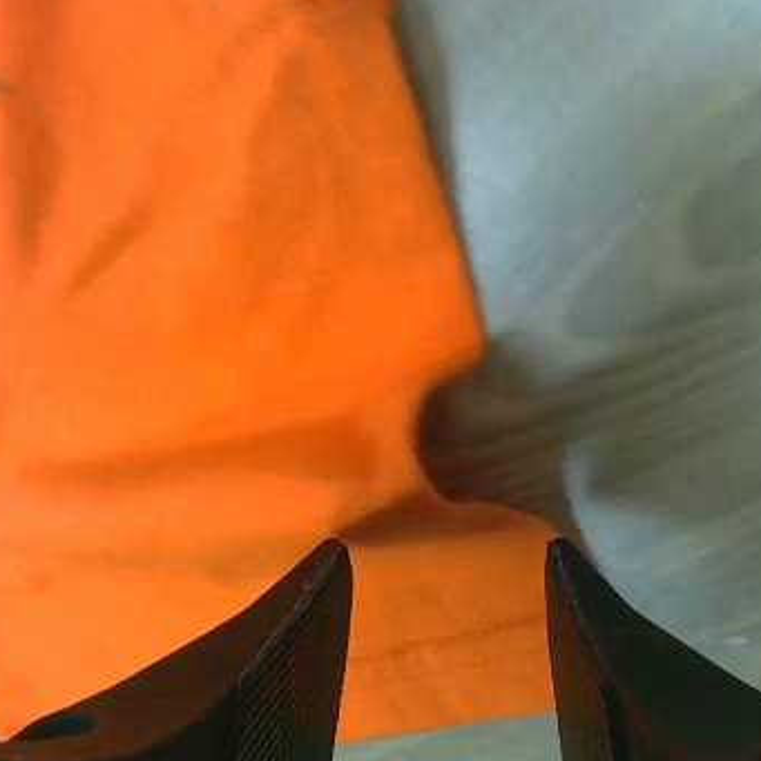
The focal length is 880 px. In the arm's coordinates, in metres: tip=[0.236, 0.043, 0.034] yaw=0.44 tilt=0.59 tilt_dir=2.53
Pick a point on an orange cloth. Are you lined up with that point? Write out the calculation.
Orange cloth: at (119, 300)
Spot straight below the gripper: (475, 517)
Error right in the image: about -0.071 m
Error up in the image: about 0.037 m
Image right, in the arm's axes = (cos(yaw), sin(yaw)) = (cos(0.44), sin(0.44)) = (0.905, 0.426)
Image up, in the arm's axes = (-sin(yaw), cos(yaw)) = (-0.426, 0.905)
Move = error right * image right + error up * image up = -0.071 * (0.905, 0.426) + 0.037 * (-0.426, 0.905) = (-0.080, 0.003) m
Target = tip + move = (0.236, 0.043) + (-0.080, 0.003) = (0.156, 0.046) m
Distance to move = sqrt((-0.080)^2 + 0.003^2) = 0.080 m
Lined up (within 0.02 m)? 0.080 >= 0.02, so no
